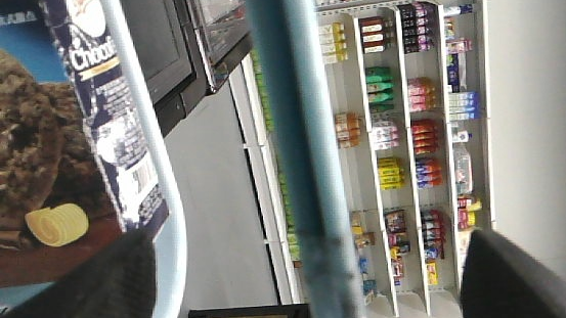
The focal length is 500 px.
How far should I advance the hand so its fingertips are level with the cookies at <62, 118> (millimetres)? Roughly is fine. 81 millimeters forward.
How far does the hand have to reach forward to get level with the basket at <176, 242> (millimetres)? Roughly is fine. That'd be 136 millimeters.
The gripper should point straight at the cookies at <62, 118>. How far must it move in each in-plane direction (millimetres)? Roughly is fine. You'd go 93 millimeters to the left and 8 millimeters up.
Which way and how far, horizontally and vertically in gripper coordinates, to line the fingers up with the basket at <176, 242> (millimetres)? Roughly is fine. Aligning the claw with the basket at <176, 242> in gripper coordinates takes 73 millimeters to the left and 83 millimeters down.
